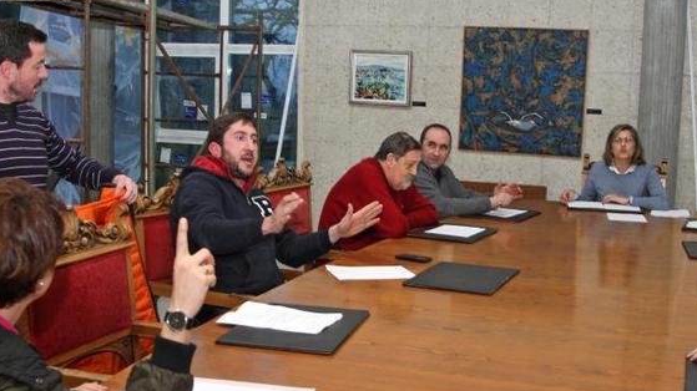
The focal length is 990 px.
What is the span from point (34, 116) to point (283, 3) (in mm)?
5414

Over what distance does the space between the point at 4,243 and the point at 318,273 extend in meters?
1.94

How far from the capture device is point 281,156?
9051 mm

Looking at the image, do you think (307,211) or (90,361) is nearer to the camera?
(90,361)

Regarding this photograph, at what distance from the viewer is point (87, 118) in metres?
6.92

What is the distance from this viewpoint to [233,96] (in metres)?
8.59

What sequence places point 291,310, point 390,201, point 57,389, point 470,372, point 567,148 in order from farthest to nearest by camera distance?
point 567,148 → point 390,201 → point 291,310 → point 470,372 → point 57,389

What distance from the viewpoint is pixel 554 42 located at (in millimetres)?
7945

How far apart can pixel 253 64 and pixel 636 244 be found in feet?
17.1

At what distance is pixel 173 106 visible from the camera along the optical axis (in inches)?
372

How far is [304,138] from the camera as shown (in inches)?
346

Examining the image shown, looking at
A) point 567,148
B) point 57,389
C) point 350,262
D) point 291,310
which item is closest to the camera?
point 57,389

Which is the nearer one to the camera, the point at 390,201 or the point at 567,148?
the point at 390,201

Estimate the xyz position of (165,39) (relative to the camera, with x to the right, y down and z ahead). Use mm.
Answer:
(-1727, -1475, 9455)

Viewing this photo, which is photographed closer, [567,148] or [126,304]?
[126,304]

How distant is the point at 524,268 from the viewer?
3.84 meters

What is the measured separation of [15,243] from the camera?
66.7 inches

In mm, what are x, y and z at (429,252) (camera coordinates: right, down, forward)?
(342, 239, 4157)

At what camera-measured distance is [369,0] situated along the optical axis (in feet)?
27.8

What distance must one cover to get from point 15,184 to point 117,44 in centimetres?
805

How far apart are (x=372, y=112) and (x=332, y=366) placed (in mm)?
6294

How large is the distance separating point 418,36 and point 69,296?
584 cm

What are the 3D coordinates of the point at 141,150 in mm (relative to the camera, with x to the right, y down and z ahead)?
(-1863, -408, 9006)
